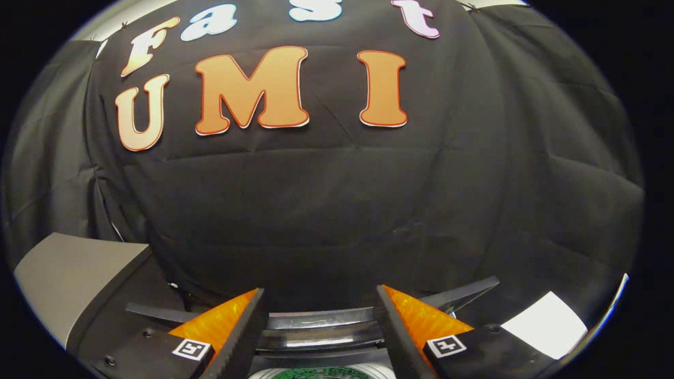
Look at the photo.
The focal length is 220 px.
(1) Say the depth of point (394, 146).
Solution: 0.712 metres
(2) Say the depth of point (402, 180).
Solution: 0.748 metres
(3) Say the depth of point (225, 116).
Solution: 0.624 metres
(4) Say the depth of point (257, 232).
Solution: 0.757 metres
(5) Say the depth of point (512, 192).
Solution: 0.711 metres
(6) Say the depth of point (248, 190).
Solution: 0.709 metres
